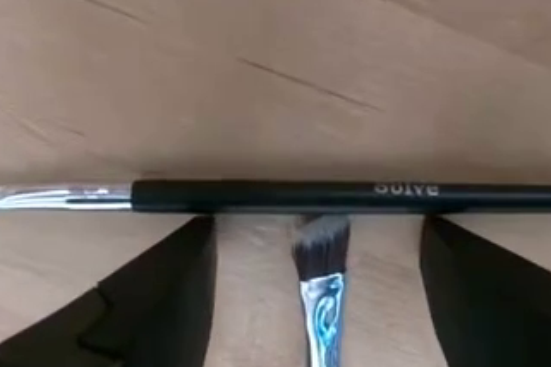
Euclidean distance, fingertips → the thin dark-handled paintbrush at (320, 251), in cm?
Approximately 0.3 cm.
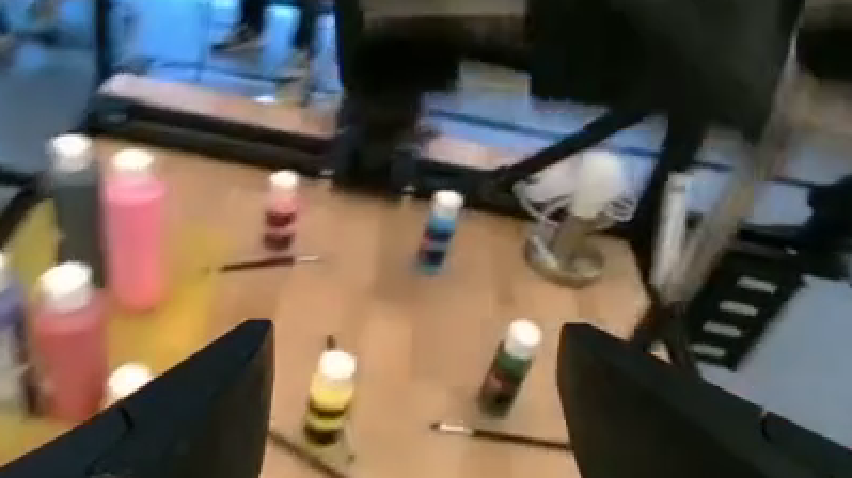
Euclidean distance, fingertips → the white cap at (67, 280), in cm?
Approximately 40.9 cm.
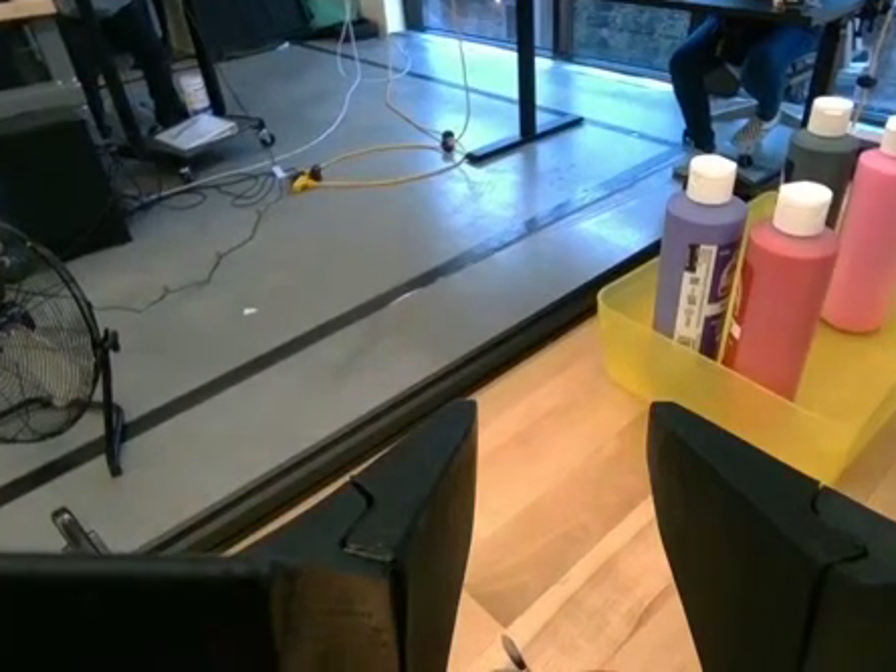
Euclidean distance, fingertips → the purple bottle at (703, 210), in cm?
Approximately 31.8 cm.
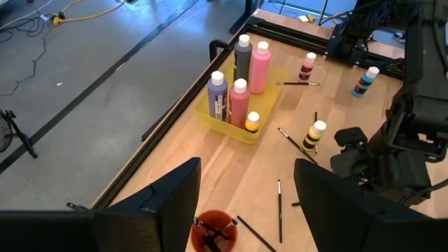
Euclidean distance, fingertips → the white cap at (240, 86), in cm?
Approximately 41.2 cm.
